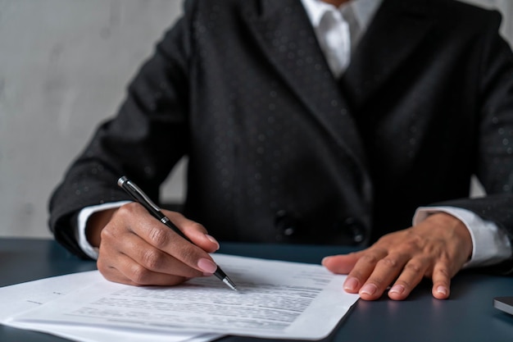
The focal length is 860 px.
how big is the document located at [208, 303] lengthwise
Give it in centimeters. Leave out the unit. 27.0
Looking at this photo, what's the depth of the pen located at [164, 219] in centimeters? Leave out the unit. 74.8
Length of the pen located at [164, 219] (longest side) in centimeters? Leave out the unit. 14.0
What's the range from the camera to the document located at [208, 303] in centimeters? Leave out the unit. 67.2
